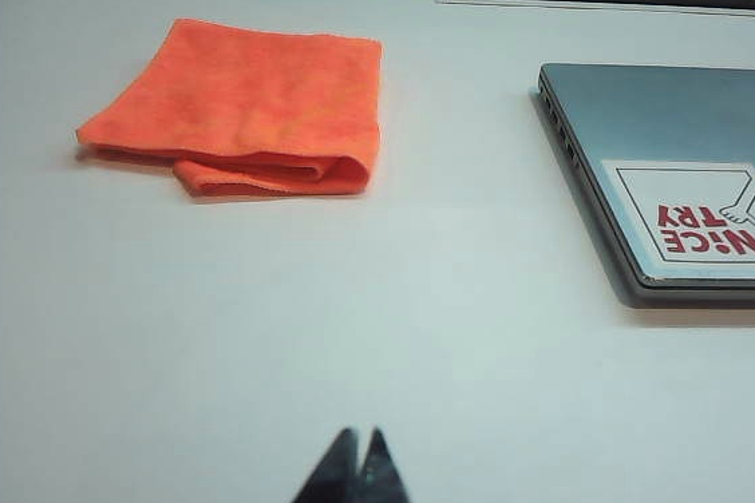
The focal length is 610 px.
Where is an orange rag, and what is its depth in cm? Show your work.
Pixel: (250, 115)
Endpoints: (114, 99), (379, 127)
Size in pixels = √((379 − 114)² + (127 − 99)²) = 266 px
Actual size ≈ 16.5 cm
Depth = focal length × actual size ÷ size in pixels = 610 × 16.5 ÷ 266 = 37.8 cm
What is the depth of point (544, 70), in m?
0.442
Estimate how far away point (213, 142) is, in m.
0.350
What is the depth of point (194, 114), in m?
0.375
